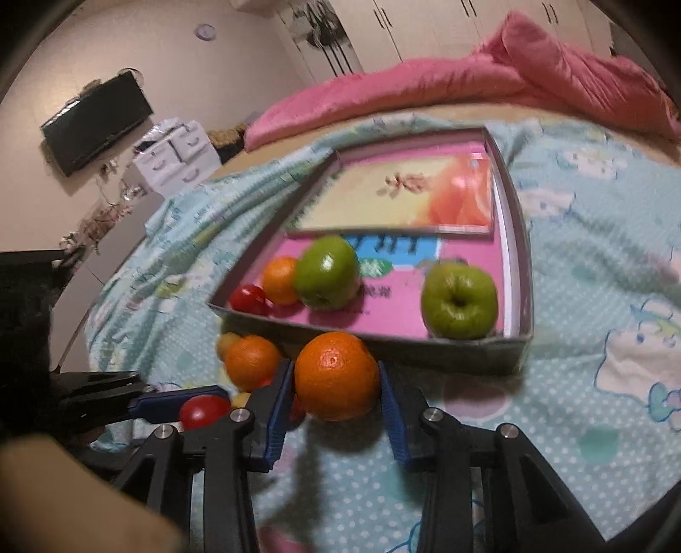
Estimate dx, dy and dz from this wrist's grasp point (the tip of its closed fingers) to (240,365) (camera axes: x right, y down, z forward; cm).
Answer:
(-6.1, 0.5, 2.0)

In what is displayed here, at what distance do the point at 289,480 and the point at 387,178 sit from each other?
10.99 inches

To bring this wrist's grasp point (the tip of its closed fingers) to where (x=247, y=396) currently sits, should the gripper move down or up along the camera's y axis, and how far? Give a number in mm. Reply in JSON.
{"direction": "down", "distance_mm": 23}

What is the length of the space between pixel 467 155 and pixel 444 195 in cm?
10.5

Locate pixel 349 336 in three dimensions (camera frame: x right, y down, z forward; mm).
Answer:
(5, 17, 112)

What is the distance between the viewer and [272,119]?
2.492 ft

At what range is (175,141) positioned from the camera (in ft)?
3.862

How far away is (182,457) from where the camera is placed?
60 millimetres

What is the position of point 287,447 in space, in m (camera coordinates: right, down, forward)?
(-0.028, 0.083, 0.126)

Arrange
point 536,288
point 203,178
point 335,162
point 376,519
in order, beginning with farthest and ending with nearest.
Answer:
point 203,178
point 335,162
point 536,288
point 376,519

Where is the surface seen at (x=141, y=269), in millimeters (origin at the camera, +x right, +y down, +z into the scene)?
(-387, -56, 407)

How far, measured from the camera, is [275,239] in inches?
10.40

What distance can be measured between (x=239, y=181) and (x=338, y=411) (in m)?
0.586

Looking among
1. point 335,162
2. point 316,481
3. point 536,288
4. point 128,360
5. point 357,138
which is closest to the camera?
point 316,481

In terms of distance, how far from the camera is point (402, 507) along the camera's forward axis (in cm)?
8.5

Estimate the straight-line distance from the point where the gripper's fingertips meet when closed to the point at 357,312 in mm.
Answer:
50

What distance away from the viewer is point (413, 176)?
0.789ft

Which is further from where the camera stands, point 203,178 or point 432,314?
point 203,178

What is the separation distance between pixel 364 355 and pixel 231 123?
2.540 m

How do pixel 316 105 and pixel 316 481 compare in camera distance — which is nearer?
pixel 316 481

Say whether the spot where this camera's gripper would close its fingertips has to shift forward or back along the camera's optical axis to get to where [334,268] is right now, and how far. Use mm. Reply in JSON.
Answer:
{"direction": "forward", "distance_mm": 27}

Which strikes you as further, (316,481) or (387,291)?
(387,291)

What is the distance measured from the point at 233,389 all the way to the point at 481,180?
0.895 ft

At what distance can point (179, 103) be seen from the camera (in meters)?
1.350

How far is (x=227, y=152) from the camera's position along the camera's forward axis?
58.54 inches

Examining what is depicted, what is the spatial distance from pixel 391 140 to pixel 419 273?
9.77 inches

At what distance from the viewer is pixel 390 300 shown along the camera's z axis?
16.6 cm
